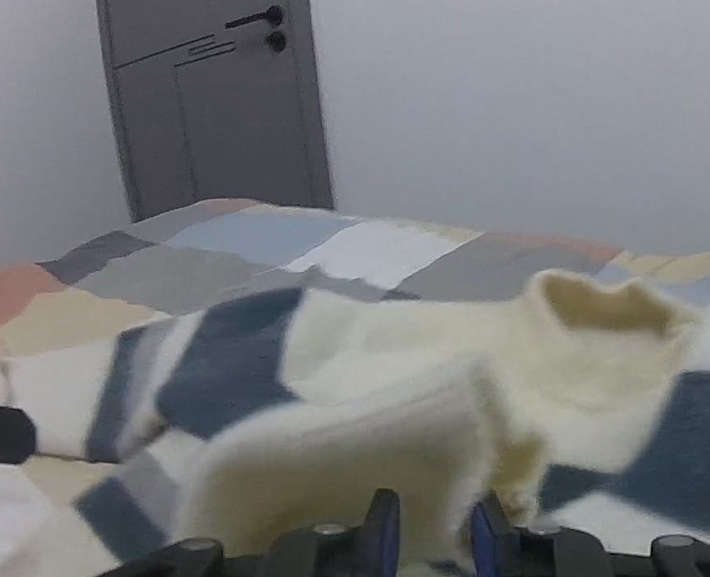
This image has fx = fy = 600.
estimated depth of the point at (642,301)	40.1 centimetres.
the point at (645,90) to the point at (65,197) straight line	173.0 centimetres.
the point at (250,82) depth	156.8 centimetres.
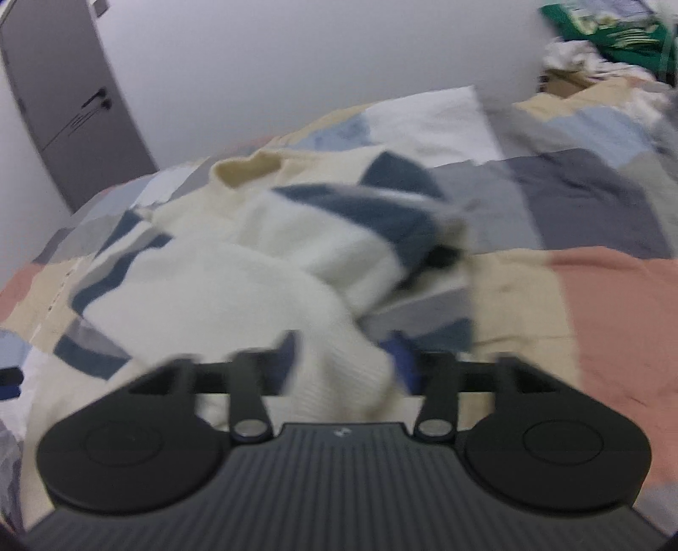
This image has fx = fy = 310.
estimated depth of the point at (304,292)	18.6 centimetres.
the point at (498,54) to the point at (244,130) straight line	101.6 centimetres.
the point at (344,287) depth	21.6 centimetres.
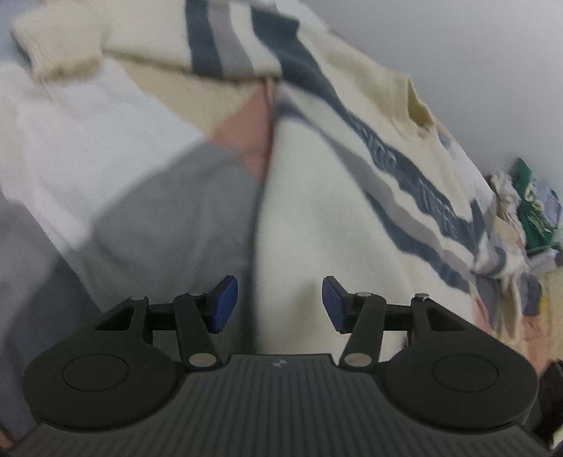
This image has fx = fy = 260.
estimated depth of the point at (170,232)	16.4 centimetres.
the point at (275,302) to the point at (180,235) straight line	7.6 centimetres.
the point at (275,302) depth	16.2 centimetres.
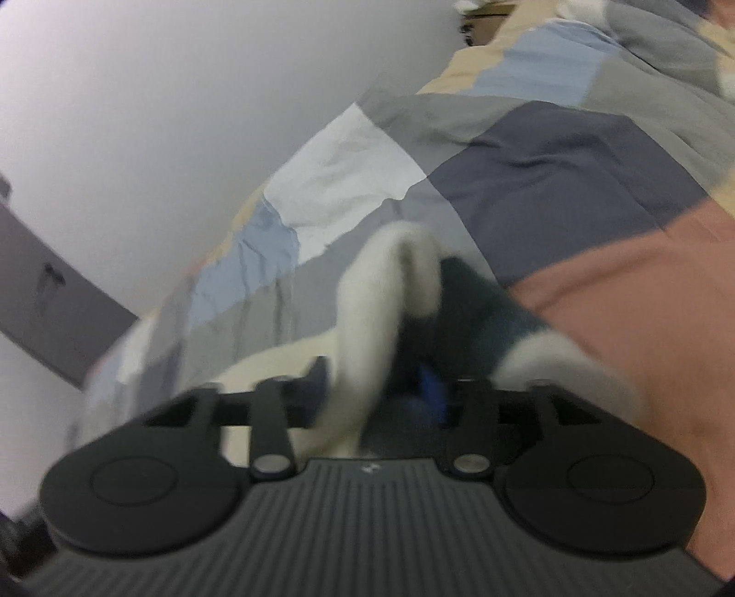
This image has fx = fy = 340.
estimated depth of the point at (279,434)	6.7 centimetres.
the point at (613,364) to the point at (279,434) straight line	14.4 centimetres.
the point at (133,275) depth	112.5 centimetres.
